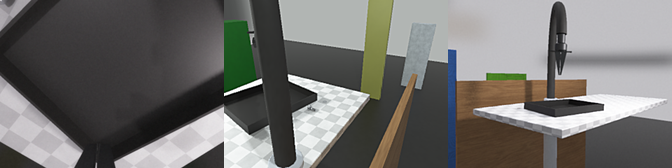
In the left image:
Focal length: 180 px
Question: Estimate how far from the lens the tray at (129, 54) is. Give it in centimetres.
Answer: 26.6

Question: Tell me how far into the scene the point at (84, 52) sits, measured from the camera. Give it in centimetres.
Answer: 26.9

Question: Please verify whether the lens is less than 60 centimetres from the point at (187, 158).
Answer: Yes.

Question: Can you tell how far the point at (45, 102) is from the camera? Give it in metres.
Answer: 0.296

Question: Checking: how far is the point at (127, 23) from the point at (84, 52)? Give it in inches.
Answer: 3.0

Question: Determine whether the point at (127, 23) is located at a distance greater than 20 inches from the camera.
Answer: No.

